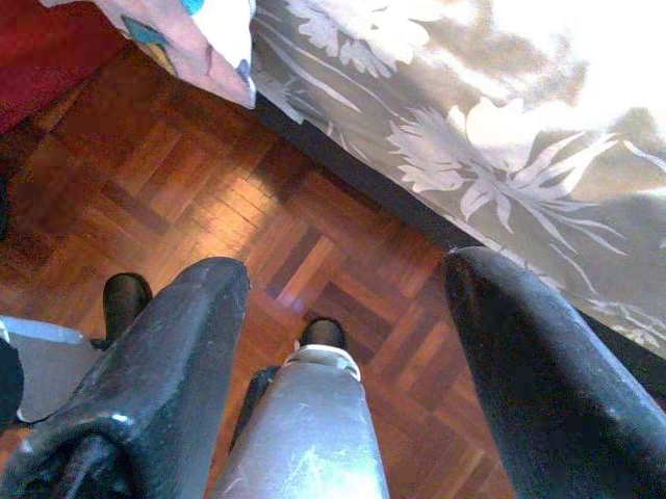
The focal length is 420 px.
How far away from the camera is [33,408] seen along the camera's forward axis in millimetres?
340

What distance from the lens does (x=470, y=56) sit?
0.25 metres

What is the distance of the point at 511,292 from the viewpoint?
7.4cm

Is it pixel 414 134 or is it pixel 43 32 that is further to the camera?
pixel 43 32

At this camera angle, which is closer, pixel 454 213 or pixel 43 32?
pixel 454 213

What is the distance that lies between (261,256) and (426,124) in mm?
416

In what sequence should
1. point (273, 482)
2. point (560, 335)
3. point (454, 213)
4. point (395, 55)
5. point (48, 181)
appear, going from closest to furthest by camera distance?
point (560, 335) < point (273, 482) < point (395, 55) < point (454, 213) < point (48, 181)

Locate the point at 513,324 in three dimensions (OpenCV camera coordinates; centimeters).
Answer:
(3.1, 1.4, 7.1)

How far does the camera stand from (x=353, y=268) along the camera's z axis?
2.215ft

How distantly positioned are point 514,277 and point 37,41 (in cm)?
73.5

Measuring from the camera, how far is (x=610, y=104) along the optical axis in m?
0.23

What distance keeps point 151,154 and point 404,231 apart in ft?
1.41

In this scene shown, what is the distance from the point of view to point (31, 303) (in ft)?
2.20

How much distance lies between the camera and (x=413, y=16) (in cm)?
25.1

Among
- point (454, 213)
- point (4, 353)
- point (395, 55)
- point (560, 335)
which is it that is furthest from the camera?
point (454, 213)

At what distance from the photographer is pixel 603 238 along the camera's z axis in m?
0.30

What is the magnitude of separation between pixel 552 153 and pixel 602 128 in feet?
0.10

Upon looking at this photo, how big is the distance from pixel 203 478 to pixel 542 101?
263mm

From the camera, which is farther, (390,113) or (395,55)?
(390,113)

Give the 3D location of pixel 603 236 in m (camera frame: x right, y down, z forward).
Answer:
(0.200, -0.006, 0.301)

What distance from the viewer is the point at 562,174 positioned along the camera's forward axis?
0.886 feet

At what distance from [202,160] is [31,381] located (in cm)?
41.1

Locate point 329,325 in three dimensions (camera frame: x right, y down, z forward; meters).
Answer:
(-0.002, 0.130, 0.658)
